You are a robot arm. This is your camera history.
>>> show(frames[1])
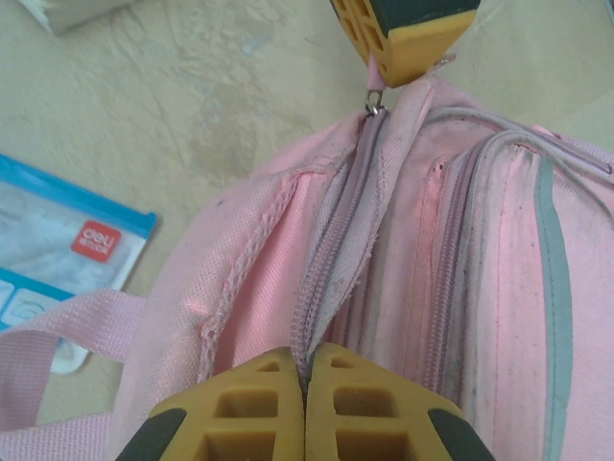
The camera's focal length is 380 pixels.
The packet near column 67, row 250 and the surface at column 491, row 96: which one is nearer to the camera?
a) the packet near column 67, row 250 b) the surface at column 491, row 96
a) the packet near column 67, row 250
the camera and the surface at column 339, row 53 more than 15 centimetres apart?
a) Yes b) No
a) Yes
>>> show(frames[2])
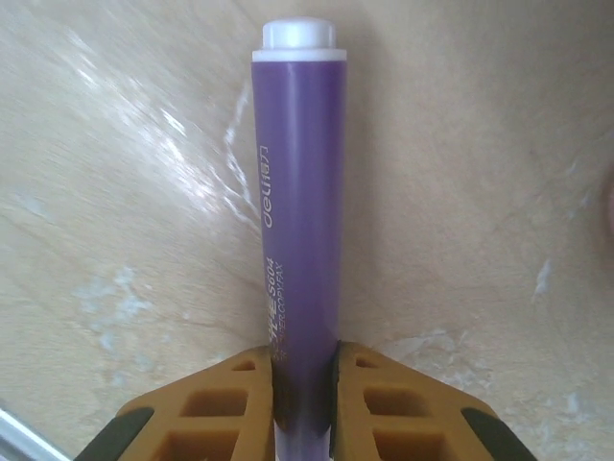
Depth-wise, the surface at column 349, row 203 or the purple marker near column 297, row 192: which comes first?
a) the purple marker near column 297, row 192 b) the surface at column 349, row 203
a) the purple marker near column 297, row 192
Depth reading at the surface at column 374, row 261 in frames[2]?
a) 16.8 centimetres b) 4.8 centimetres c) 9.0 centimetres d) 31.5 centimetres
c) 9.0 centimetres
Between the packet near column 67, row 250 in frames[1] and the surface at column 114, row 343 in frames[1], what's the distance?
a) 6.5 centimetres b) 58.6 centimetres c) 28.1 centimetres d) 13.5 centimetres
a) 6.5 centimetres
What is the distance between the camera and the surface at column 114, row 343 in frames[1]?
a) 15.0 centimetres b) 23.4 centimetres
a) 15.0 centimetres
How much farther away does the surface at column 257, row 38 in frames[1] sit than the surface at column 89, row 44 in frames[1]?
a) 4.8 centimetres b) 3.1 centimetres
a) 4.8 centimetres
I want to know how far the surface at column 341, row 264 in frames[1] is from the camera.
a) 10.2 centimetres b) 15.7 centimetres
a) 10.2 centimetres
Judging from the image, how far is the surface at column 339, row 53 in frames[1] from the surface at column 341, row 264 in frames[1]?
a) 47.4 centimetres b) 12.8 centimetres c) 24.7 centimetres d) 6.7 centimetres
c) 24.7 centimetres
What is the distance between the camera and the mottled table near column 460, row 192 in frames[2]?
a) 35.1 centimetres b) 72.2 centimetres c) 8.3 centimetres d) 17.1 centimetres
c) 8.3 centimetres
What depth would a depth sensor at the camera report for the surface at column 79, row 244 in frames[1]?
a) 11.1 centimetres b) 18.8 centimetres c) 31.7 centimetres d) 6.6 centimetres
b) 18.8 centimetres
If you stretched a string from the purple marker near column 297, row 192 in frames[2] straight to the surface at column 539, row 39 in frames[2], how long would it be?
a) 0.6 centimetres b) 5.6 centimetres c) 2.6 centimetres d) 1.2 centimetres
b) 5.6 centimetres
